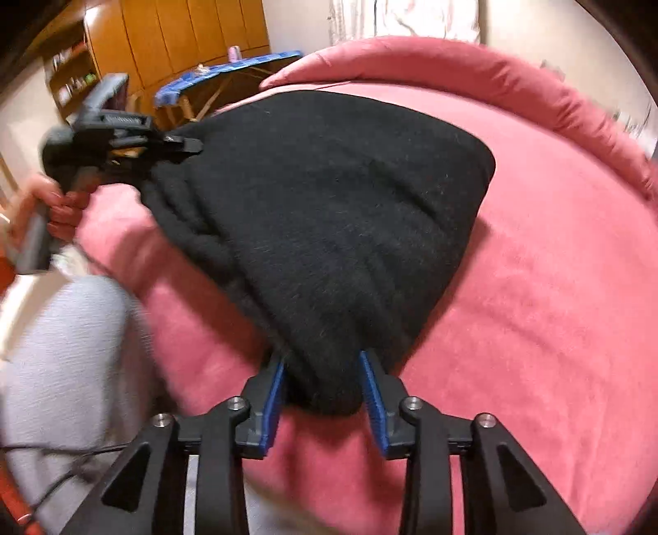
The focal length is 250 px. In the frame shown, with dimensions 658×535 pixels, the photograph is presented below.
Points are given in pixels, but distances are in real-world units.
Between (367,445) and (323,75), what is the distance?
77.7 centimetres

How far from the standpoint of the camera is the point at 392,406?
0.077m

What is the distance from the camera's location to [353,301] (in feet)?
0.398

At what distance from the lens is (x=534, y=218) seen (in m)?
0.209

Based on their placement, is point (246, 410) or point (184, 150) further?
point (184, 150)

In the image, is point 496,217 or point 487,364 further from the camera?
point 496,217

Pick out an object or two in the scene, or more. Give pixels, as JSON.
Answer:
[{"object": "wooden wardrobe", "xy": [185, 32]}, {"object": "pants", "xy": [329, 214]}, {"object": "ironing board", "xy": [230, 69]}, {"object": "bed", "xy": [534, 309]}]

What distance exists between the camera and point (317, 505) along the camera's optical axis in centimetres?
12.1

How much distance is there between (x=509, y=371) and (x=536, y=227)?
0.179 m

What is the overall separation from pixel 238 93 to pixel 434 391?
371.1 centimetres

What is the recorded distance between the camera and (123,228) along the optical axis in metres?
0.301

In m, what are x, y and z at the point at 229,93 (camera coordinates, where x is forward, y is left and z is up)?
(2.348, 1.197, 2.516)

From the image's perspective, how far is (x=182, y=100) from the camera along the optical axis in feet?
5.640

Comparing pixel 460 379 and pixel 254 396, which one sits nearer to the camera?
pixel 254 396

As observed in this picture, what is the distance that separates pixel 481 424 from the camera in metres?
0.062

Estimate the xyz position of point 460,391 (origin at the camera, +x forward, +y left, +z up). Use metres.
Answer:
(0.139, -0.090, -0.066)

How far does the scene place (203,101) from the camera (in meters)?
2.112
